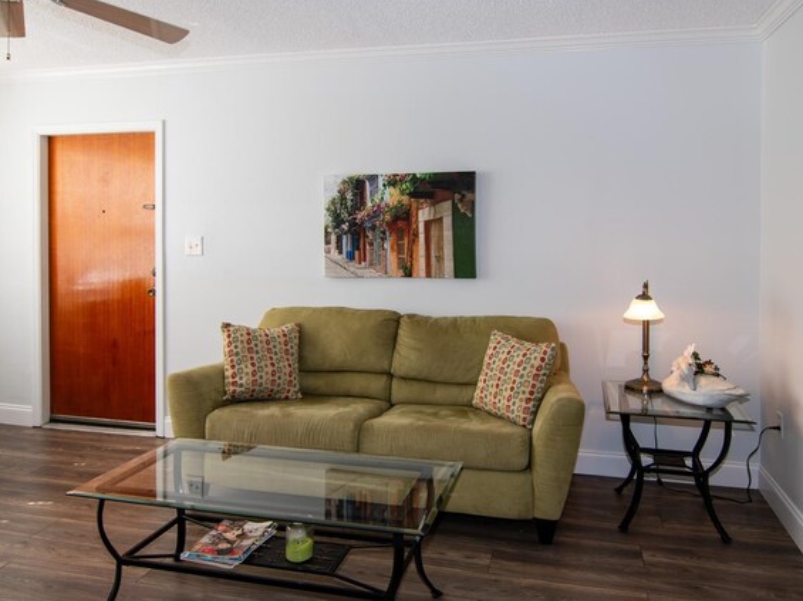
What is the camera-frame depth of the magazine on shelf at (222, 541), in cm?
215.4
